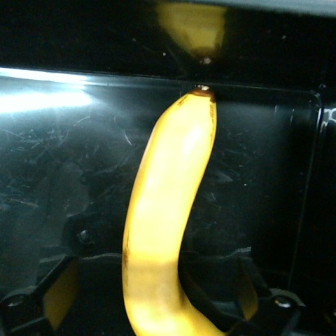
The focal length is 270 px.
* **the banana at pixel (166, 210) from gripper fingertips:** 4.5 cm
